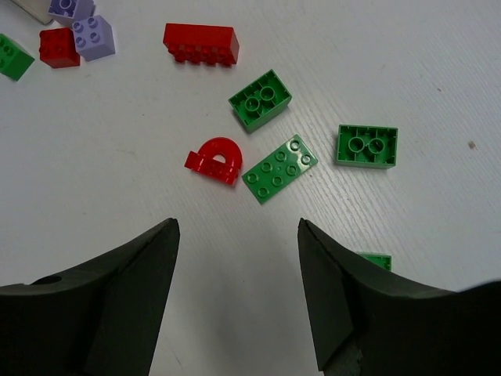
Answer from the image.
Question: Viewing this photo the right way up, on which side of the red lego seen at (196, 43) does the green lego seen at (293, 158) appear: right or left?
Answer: Right

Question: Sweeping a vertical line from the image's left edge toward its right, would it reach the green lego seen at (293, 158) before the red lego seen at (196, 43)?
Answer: No

